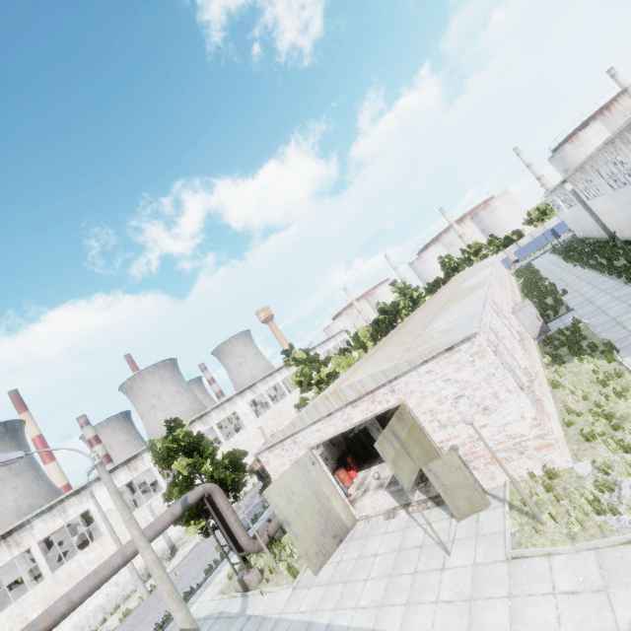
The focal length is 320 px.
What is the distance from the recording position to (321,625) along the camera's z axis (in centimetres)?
1031

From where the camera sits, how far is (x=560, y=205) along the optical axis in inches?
1677

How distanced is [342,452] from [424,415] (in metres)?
10.8

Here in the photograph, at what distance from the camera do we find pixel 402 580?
9906 millimetres

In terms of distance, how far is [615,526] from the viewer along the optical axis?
290 inches

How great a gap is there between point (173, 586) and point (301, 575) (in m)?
5.49

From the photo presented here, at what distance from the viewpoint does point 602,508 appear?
7770 millimetres

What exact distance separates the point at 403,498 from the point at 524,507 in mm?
5404

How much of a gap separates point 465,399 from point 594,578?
5015mm

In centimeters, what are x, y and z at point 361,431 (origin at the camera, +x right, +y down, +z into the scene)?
(314, 795, 2164)

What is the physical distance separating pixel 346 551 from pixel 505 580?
7027 millimetres

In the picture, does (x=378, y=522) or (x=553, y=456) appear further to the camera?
(x=378, y=522)

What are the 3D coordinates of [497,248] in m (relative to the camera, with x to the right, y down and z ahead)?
(46.05, -16.85, 79.88)

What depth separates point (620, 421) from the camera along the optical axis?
33.3 ft

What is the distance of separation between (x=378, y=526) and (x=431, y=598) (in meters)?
4.74

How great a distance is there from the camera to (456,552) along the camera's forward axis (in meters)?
9.55

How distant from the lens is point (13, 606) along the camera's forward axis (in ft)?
71.8

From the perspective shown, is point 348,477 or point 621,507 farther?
point 348,477

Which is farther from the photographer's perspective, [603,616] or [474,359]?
[474,359]

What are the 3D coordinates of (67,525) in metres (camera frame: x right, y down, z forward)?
(-30.58, 25.84, 38.91)

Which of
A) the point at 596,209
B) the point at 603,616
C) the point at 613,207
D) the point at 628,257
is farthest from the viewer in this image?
the point at 596,209

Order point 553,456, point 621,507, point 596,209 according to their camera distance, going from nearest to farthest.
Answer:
point 621,507
point 553,456
point 596,209

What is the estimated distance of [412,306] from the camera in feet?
195
